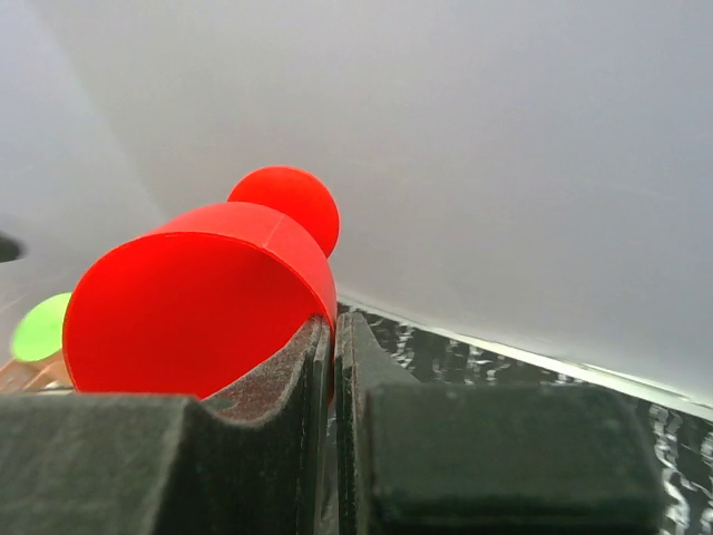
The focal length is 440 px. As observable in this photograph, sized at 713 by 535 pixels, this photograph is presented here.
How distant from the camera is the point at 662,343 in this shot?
585mm

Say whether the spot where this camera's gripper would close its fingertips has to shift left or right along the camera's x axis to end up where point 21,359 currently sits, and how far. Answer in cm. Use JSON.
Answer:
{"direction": "left", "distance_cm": 30.2}

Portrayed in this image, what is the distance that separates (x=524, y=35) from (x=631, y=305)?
0.37 meters

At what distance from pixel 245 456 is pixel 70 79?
93.8 cm

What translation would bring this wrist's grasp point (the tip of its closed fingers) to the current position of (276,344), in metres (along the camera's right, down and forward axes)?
(-0.025, 0.014, 0.033)

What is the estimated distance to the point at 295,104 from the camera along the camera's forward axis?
602 mm

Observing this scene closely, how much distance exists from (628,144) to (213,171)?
64.4 cm

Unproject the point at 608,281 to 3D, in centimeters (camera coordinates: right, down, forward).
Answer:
(32.2, 1.3, 55.8)

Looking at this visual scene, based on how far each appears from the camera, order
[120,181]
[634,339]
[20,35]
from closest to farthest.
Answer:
1. [634,339]
2. [20,35]
3. [120,181]

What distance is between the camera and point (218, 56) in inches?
23.87

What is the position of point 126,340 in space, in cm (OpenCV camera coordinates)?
(-8.5, 2.5, 16.0)

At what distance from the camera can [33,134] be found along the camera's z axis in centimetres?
73.4

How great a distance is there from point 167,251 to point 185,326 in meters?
0.03

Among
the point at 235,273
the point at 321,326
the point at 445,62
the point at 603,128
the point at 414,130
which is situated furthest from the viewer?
the point at 414,130

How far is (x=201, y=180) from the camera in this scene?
0.83 m

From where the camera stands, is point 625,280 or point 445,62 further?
point 625,280

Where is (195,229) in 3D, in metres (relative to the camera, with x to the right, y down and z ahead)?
(-0.049, -0.013, 0.131)

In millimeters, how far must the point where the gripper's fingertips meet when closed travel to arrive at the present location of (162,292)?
67

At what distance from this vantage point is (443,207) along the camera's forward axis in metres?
0.60

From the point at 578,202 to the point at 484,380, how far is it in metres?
0.31

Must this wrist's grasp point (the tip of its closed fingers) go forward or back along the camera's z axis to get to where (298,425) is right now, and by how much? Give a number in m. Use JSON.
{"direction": "back", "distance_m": 0.068}

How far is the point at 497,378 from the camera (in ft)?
2.21

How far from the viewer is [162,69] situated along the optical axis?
26.54 inches

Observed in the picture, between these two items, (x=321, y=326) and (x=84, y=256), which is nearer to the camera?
(x=321, y=326)

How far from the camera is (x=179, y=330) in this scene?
0.17m

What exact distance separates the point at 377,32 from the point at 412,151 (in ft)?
0.48

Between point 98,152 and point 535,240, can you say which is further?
point 98,152
